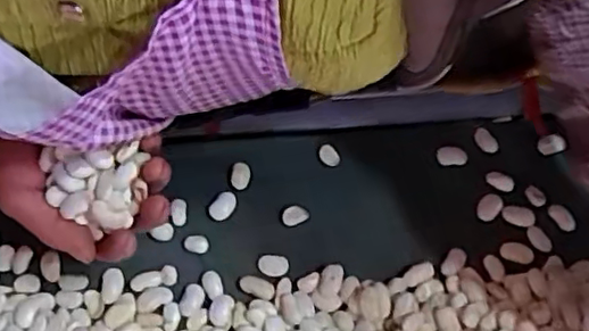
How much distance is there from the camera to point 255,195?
466mm

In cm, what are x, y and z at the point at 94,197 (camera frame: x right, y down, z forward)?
(-10.7, 1.7, 36.8)

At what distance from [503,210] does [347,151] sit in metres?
0.110

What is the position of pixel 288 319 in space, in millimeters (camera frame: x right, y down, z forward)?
(-4, 95, 431)

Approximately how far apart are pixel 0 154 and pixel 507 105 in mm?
334

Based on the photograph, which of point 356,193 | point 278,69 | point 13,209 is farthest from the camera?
point 356,193

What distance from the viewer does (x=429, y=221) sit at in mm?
465

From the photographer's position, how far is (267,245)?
1.492 feet

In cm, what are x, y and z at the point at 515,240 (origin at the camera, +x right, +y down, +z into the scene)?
(14.4, 4.9, 45.8)

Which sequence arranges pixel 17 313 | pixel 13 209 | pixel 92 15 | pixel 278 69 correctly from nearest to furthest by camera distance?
pixel 92 15 < pixel 278 69 < pixel 13 209 < pixel 17 313

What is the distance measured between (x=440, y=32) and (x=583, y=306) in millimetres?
228

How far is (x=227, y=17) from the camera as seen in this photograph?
0.279m

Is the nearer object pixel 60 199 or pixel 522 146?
pixel 60 199

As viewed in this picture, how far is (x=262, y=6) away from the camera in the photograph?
0.883 ft

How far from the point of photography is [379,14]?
26.6cm

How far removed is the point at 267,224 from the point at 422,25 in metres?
0.211

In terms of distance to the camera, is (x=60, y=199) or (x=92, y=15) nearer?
(x=92, y=15)

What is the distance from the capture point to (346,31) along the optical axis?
26.9 centimetres

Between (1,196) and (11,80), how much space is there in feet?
0.332

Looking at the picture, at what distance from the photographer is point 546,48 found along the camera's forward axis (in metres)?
0.329

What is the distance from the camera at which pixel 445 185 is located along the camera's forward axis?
475 millimetres

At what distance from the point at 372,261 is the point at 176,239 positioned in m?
0.128

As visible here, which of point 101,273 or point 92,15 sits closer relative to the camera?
point 92,15
